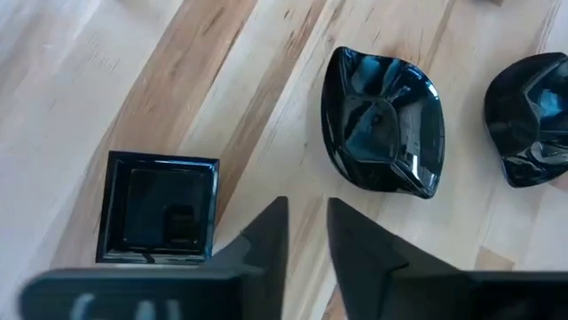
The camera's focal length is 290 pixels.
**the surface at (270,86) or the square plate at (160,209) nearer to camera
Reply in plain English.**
the square plate at (160,209)

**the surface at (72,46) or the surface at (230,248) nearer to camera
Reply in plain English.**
the surface at (230,248)

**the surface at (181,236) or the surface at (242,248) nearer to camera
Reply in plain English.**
the surface at (242,248)

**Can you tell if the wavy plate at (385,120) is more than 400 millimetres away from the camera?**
No.

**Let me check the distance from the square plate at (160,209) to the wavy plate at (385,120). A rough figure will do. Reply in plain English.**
It comes to 153 millimetres.

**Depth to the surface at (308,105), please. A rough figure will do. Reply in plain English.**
The surface at (308,105) sits about 205 millimetres away.

